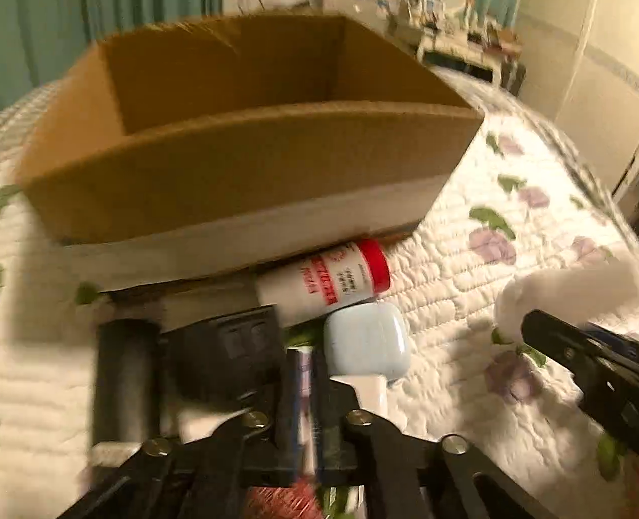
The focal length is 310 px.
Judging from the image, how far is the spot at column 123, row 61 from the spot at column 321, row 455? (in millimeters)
282 mm
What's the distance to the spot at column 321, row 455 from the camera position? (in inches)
2.6 in
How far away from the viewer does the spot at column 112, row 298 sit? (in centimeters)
15.8 cm
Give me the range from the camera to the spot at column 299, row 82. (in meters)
0.264 m
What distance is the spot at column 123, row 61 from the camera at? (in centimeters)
17.2 cm
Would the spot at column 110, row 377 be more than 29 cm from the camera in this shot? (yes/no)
No
